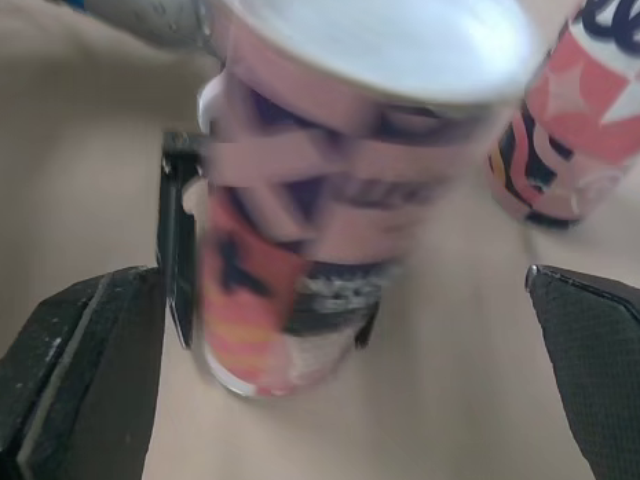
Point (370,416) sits 218 mm from the camera.
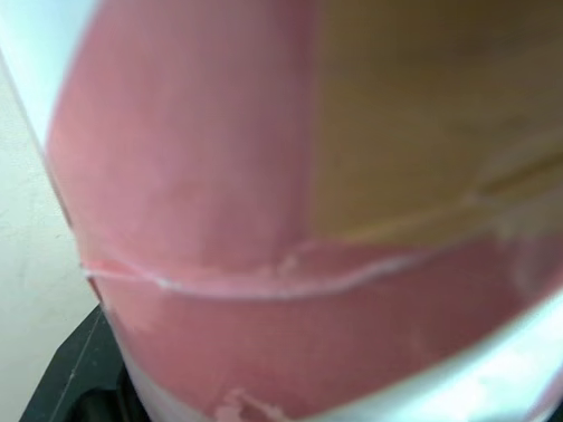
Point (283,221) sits 71 mm from the camera.
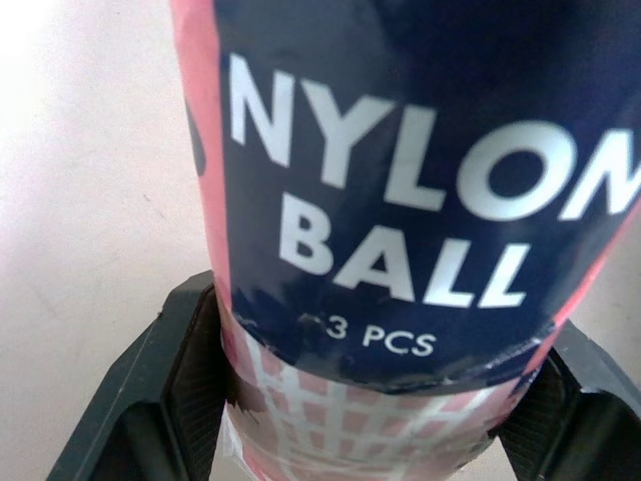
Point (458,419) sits 61 mm from the camera.
